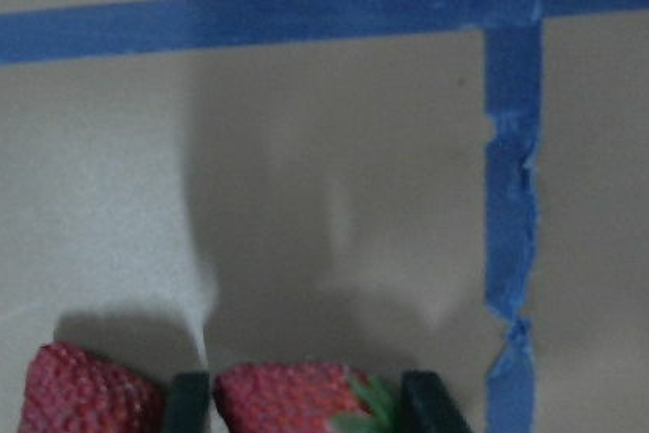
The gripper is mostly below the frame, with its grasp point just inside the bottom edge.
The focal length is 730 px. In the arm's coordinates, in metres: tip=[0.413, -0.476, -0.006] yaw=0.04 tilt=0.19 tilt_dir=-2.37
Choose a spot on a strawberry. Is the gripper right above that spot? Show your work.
Strawberry: at (315, 427)
Going straight down, the gripper lands at: (305, 416)
Error right in the image ≈ 0.004 m
Error up in the image ≈ 0.017 m
Image right, in the arm's axes = (cos(yaw), sin(yaw)) = (cos(0.04), sin(0.04)) = (0.999, 0.040)
Image up, in the arm's axes = (-sin(yaw), cos(yaw)) = (-0.040, 0.999)
Move = error right · image right + error up · image up = 0.004 · (0.999, 0.040) + 0.017 · (-0.040, 0.999) = (0.003, 0.017) m
New position = tip + move = (0.413, -0.476) + (0.003, 0.017) = (0.416, -0.459) m
Distance to move = √(0.003² + 0.017²) = 0.017 m
Lined up (within 0.02 m)? 0.017 < 0.02, so yes
